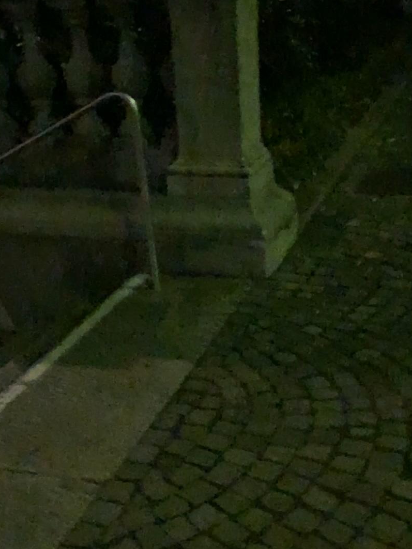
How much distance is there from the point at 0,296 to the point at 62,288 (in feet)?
1.31

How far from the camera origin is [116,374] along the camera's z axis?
3.13 meters

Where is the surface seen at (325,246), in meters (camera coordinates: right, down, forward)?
(0.63, -0.15, 4.31)

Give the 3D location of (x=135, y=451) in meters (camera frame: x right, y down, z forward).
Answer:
(-0.23, 0.57, 2.62)

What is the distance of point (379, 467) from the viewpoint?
2.43 m

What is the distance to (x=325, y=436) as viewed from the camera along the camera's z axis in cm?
262

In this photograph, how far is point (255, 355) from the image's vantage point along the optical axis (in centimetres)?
321

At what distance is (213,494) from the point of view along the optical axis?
93.4 inches

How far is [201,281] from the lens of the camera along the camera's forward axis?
3.96 m

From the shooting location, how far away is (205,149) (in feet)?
13.0

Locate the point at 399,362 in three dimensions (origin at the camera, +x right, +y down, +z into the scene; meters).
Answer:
(0.73, 0.33, 3.05)

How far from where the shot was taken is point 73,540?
222 cm

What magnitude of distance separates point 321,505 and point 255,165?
2.04 m

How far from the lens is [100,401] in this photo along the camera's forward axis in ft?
9.64
